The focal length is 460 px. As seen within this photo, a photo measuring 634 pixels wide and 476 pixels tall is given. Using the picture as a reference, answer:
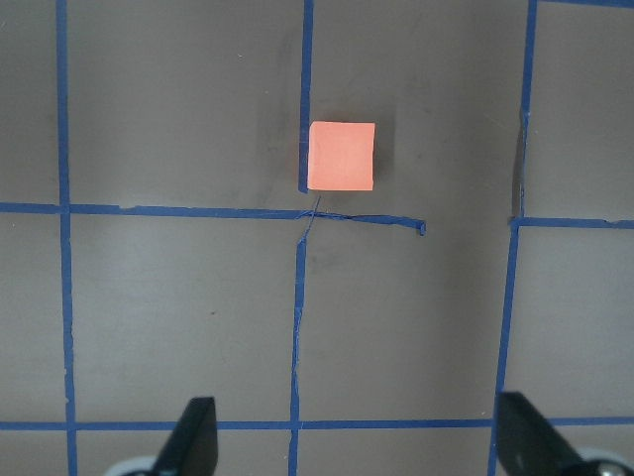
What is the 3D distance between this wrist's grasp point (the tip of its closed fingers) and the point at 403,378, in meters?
0.387

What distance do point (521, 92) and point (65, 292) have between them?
1.730 ft

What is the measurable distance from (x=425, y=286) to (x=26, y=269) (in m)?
0.425

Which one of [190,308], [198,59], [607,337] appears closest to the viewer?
[198,59]

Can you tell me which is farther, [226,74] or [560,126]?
[560,126]

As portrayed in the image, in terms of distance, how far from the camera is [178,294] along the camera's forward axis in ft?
1.614

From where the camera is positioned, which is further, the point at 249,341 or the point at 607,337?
the point at 607,337

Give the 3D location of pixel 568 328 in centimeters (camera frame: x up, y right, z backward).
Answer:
(-10.4, 29.0, -53.2)

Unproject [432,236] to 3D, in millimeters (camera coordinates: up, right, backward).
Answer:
(3, 125, -505)

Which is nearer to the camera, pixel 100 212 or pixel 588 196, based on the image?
pixel 100 212

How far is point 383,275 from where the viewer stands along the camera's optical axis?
507mm

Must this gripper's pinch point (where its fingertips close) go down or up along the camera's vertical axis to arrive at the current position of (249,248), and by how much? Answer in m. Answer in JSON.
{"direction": "up", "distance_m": 0.048}

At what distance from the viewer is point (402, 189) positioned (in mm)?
496

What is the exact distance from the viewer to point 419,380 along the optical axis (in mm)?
526

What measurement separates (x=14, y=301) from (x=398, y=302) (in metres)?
0.410

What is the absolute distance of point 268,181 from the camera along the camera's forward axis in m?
0.484

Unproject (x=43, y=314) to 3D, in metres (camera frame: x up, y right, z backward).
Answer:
(-0.080, -0.291, -0.484)

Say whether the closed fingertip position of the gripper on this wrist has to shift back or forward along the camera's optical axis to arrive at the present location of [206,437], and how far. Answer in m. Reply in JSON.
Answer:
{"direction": "back", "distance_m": 0.028}

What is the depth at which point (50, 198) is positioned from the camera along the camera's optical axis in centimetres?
46.8

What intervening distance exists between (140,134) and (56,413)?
1.036 feet

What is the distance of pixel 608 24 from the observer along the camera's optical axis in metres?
0.487

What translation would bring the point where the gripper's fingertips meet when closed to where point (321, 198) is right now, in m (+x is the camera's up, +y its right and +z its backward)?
(0.101, -0.009, -0.330)

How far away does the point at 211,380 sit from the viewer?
1.666 feet

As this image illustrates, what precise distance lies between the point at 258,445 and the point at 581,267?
421mm

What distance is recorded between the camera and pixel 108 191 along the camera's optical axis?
472 millimetres

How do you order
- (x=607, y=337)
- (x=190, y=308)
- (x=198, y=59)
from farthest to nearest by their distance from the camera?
(x=607, y=337) → (x=190, y=308) → (x=198, y=59)

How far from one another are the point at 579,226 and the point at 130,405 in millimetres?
537
